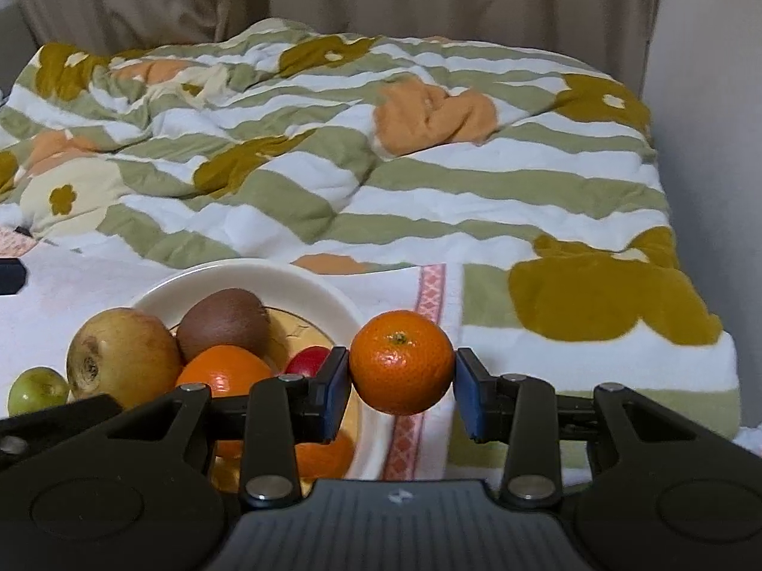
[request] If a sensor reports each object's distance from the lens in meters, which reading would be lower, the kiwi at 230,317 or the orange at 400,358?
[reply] the orange
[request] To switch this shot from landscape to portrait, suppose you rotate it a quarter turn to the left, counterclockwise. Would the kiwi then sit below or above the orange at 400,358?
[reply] below
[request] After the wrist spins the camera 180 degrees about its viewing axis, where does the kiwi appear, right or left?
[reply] right
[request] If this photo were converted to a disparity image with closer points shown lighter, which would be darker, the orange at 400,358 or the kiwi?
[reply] the kiwi
